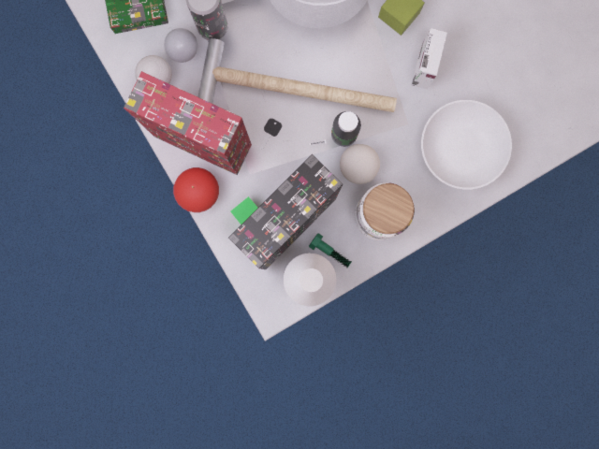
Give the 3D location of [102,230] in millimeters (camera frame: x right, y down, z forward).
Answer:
(-526, 16, 1930)

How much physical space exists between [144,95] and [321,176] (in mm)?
275

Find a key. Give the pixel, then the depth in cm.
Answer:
[270, 130], 123.5 cm

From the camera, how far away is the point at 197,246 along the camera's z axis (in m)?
1.927

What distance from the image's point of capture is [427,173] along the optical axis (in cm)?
123.3

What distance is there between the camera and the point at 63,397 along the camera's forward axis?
190.0 cm

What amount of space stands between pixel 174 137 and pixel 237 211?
0.543 ft

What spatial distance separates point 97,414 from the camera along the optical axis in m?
1.896

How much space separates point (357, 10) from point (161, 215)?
90.6 cm

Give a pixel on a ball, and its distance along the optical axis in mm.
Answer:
(181, 45), 1192 mm

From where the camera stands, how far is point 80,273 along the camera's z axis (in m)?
1.922

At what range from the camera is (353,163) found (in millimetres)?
1170

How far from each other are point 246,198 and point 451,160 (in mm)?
355

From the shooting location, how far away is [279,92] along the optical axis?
4.032ft

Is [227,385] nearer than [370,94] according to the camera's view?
No

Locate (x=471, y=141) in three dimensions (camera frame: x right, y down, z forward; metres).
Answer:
(0.293, -0.141, 1.233)

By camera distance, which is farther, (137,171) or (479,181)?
(137,171)

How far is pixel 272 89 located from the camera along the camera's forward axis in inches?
48.18
